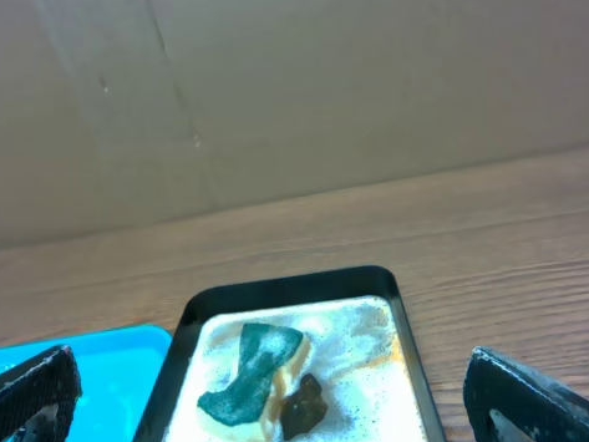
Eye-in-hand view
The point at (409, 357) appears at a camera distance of 30.2 cm.
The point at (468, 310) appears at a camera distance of 35.0 cm.
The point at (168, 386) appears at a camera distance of 30.9 cm.
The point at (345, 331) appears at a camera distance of 33.8 cm.
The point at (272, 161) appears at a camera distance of 61.0 cm.
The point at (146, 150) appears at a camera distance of 60.4 cm.
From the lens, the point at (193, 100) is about 56.7 cm away.
